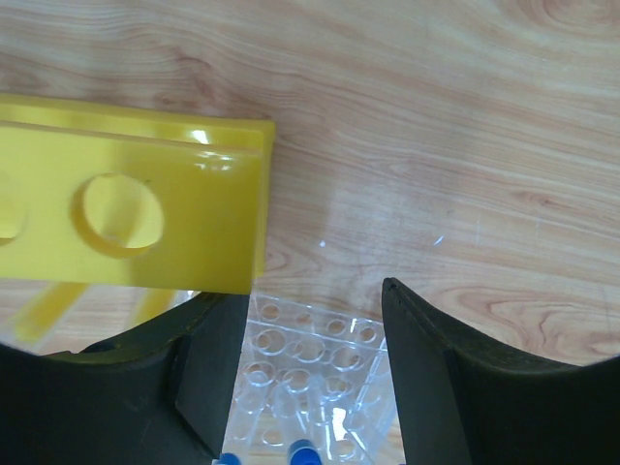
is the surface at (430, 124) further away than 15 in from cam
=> Nope.
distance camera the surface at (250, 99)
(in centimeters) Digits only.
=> 17.3
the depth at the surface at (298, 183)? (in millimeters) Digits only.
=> 189
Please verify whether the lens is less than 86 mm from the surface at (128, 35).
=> Nope.
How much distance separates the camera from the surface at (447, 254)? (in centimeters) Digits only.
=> 21.2
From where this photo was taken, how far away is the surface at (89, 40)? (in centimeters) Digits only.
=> 15.8
